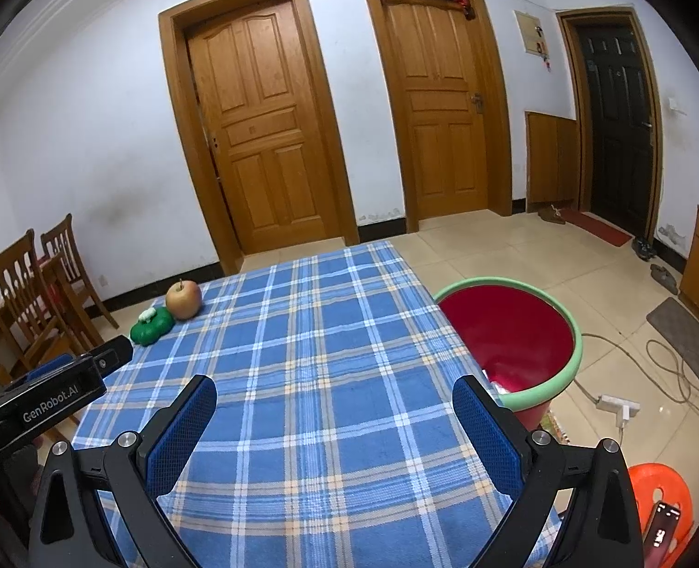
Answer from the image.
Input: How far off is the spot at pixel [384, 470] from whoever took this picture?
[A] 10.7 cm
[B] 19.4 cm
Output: [B]
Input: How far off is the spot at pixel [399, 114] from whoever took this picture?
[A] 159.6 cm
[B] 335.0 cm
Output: [A]
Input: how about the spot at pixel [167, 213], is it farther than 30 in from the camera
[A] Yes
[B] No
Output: [A]
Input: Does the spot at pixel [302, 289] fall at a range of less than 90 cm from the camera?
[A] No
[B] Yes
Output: [B]
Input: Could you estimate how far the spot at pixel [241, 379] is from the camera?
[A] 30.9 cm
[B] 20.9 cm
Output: [A]
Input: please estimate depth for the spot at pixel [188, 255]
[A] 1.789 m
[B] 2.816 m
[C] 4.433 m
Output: [A]
